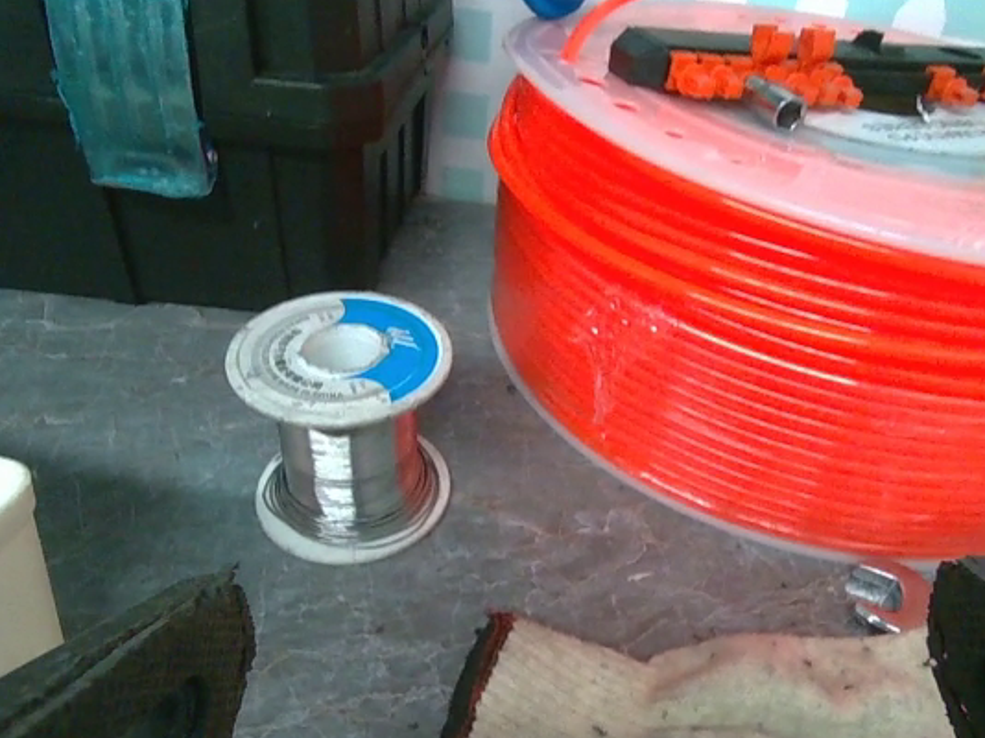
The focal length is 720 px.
The distance between the lens and the white bin near x=17, y=607 is 5.5 inches.
The distance between the lens and the black toolbox near x=320, y=19 is 9.7 inches.
With respect to the gripper tips, the lateral displacement of the black toolbox near x=320, y=19 is 3.5 inches to the left.
To aim the arm at the white bin near x=17, y=607, jog it 4.3 inches to the left and 1.4 inches down.
